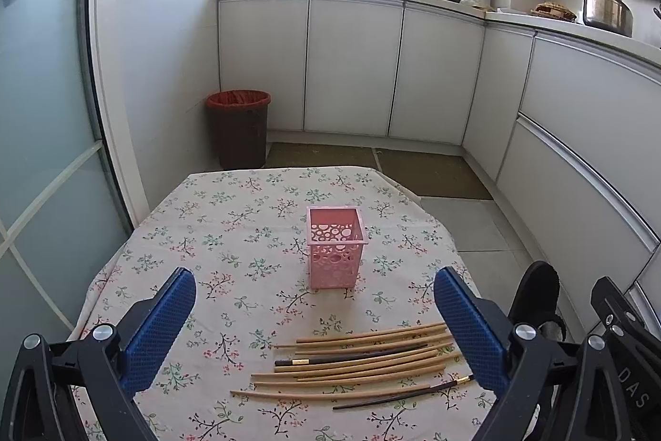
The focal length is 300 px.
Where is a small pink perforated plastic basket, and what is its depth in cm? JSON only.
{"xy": [330, 244], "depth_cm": 36.5}
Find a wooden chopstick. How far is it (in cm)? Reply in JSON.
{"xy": [412, 328], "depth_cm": 36.0}
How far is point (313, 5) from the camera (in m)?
1.056
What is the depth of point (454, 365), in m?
0.308
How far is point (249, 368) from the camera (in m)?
0.305
